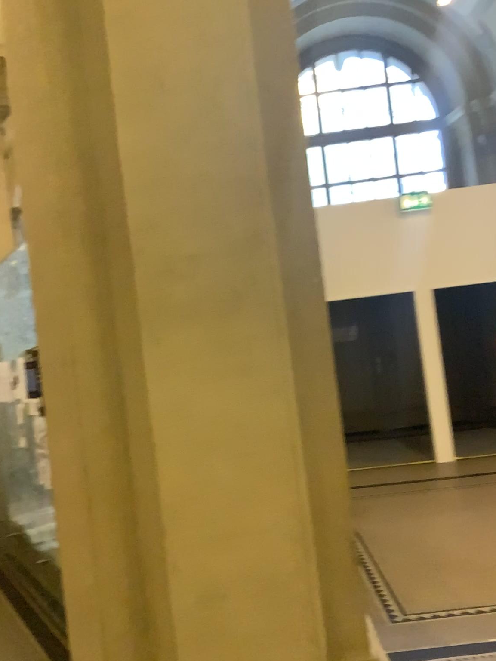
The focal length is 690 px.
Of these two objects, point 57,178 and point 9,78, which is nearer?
point 57,178

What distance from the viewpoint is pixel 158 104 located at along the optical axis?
2.60 metres

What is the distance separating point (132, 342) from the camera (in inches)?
102

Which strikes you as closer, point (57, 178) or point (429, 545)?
point (57, 178)

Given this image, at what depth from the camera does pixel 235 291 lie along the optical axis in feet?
8.64

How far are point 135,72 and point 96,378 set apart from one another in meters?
1.18

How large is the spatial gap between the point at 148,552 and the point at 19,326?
215 centimetres

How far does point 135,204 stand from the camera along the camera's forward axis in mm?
2568

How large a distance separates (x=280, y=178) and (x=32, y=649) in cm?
297

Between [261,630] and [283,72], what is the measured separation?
225 cm

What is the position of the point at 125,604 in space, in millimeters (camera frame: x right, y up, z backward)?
(-461, -1032, -2600)

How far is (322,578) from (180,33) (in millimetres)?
2219

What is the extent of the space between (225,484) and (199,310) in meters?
0.66

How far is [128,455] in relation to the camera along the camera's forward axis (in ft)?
8.64

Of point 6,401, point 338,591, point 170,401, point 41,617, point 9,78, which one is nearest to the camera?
point 170,401

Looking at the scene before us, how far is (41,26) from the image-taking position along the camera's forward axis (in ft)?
8.80

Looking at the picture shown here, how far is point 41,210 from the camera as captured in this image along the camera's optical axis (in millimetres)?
2699

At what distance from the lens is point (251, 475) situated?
8.60 ft

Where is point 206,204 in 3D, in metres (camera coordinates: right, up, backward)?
(-0.16, 0.48, -2.62)

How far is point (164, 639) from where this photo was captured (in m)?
2.54

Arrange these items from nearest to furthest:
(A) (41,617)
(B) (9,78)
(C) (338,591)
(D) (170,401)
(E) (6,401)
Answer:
(D) (170,401) < (C) (338,591) < (B) (9,78) < (A) (41,617) < (E) (6,401)

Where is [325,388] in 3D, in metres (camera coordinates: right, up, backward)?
(0.33, -0.24, -2.92)
